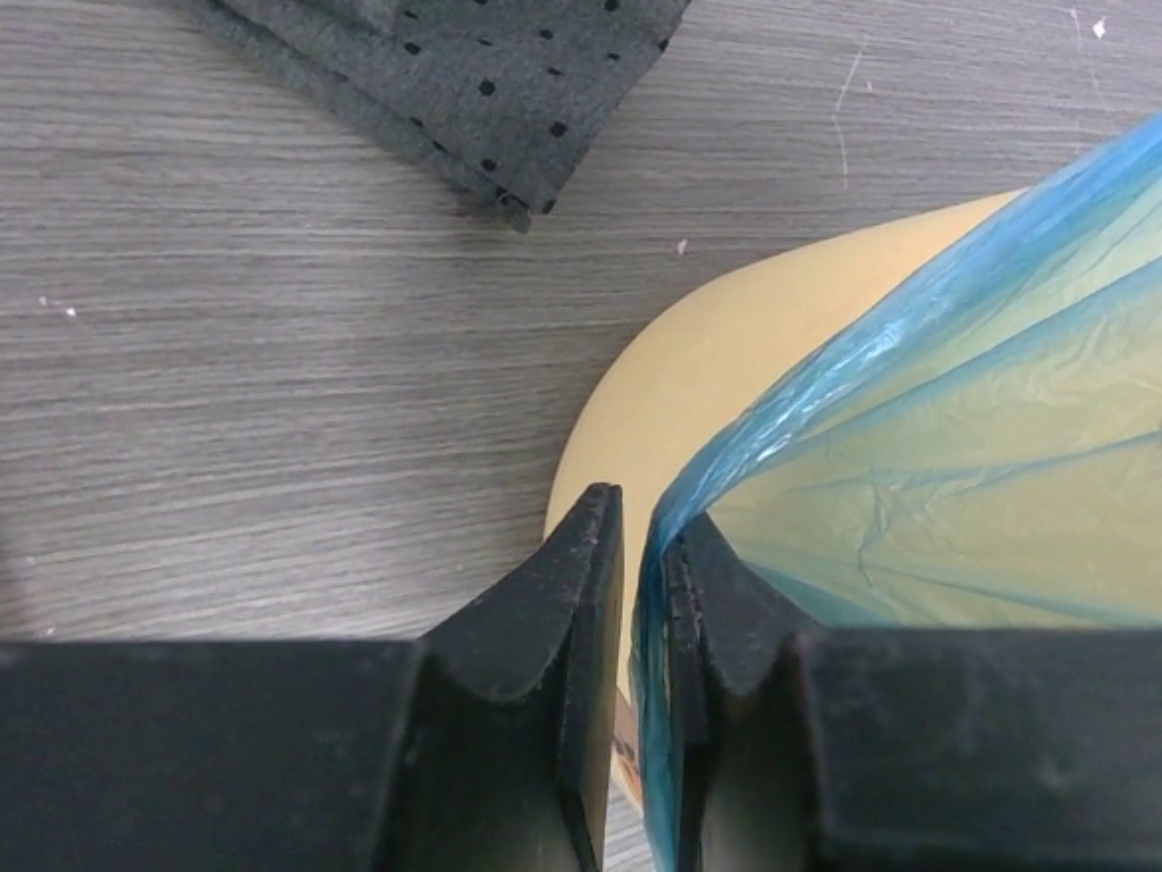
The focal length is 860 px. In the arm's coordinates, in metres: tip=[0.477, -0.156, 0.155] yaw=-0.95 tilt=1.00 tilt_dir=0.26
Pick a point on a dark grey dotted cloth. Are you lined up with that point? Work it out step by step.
Dark grey dotted cloth: pixel (469, 32)
Going straight down, the gripper lands at: (438, 471)
Offset right in the picture ≈ -0.002 m
Offset up in the picture ≈ 0.122 m
Picture right, in the arm's axes = (cos(yaw), sin(yaw)) = (cos(-0.95), sin(-0.95)) = (0.582, -0.813)
Picture up, in the arm's axes = (-sin(yaw), cos(yaw)) = (0.813, 0.582)
Move = offset right * picture right + offset up * picture up = -0.002 * (0.582, -0.813) + 0.122 * (0.813, 0.582) = (0.098, 0.073) m
New position = tip + move = (0.477, -0.156) + (0.098, 0.073) = (0.575, -0.083) m
Distance to move = sqrt(0.098^2 + 0.073^2) = 0.122 m
Lined up (within 0.02 m)? 0.122 >= 0.02, so no
